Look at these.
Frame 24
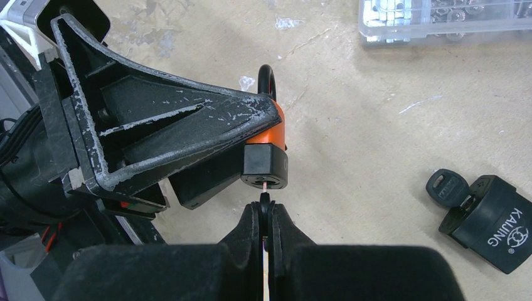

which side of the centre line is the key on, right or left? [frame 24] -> Right
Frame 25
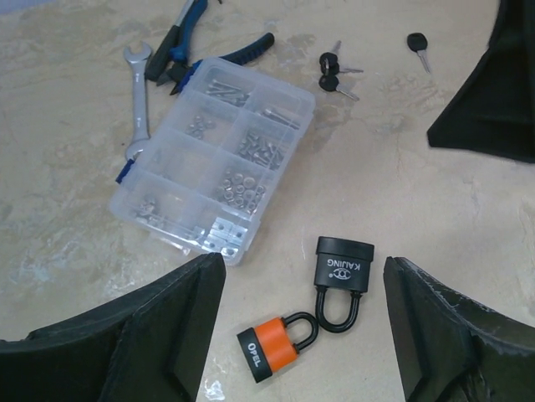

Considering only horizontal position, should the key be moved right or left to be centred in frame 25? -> Left
